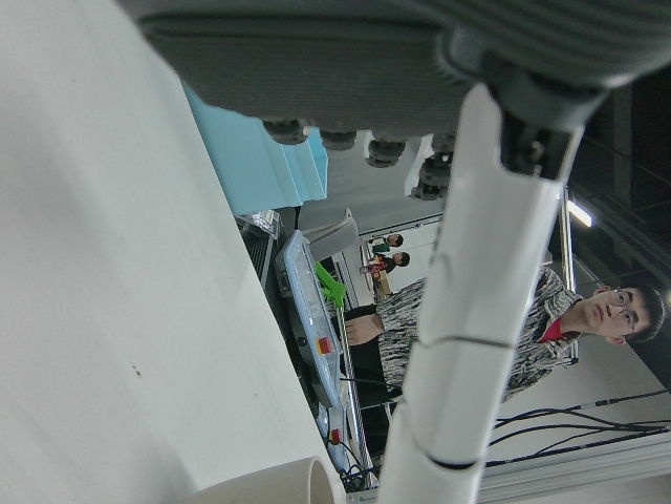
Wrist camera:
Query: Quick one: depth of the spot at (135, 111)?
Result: Somewhere near 42.0 cm.
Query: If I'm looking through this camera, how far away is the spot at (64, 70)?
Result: 33.1 cm from the camera.
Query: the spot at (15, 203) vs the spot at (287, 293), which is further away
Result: The spot at (287, 293).
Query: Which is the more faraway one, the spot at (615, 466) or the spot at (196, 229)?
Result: The spot at (615, 466) is farther.
